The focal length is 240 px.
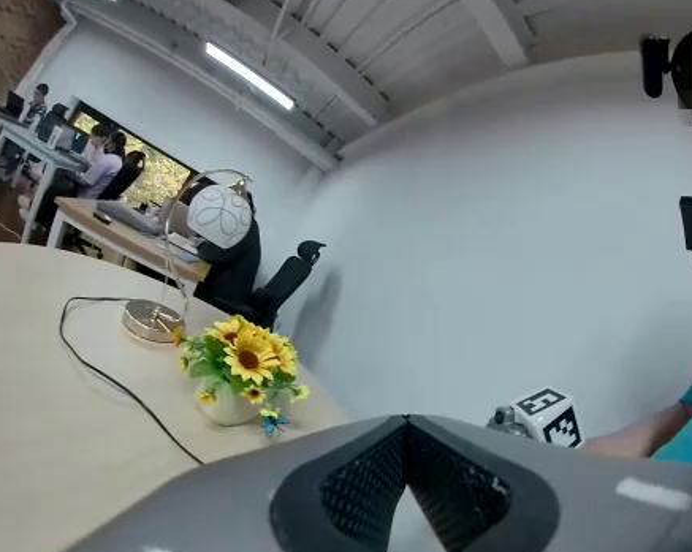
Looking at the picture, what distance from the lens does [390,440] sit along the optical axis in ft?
0.26

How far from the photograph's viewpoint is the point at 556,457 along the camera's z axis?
1.67 inches

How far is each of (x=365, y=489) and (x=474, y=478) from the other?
3.7 centimetres

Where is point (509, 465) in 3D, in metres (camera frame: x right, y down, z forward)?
(0.045, 0.055, 0.046)

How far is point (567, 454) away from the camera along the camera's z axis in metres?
0.04

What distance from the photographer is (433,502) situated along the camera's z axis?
6.8cm

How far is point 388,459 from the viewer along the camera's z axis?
3.05 inches

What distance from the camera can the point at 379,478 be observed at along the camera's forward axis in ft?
0.23

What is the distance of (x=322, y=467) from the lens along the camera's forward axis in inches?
2.30

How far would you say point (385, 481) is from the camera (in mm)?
73

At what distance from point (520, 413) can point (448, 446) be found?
26.0cm

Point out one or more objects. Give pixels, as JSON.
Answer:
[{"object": "lamp", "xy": [212, 222]}]

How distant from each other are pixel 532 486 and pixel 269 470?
0.07m

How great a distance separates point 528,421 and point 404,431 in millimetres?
239

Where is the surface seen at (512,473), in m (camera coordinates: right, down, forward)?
(0.044, 0.055, 0.042)
